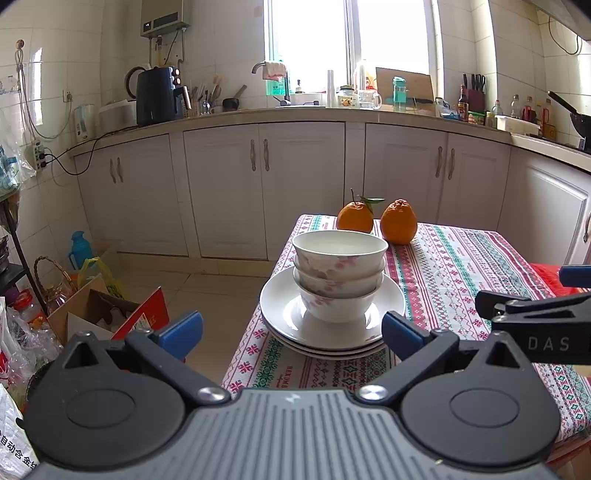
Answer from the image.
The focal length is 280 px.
<question>Guess how far the spot at column 347, row 149 is from the lens. Use inches.</question>
<answer>43.7in</answer>
<question>camera to the spot at column 115, row 348 distance pls
Use inches.</question>
<answer>3.2in</answer>
<question>How distant is the spot at column 115, row 348 from the spot at column 339, row 305 (inches)?</question>
<answer>9.3in</answer>
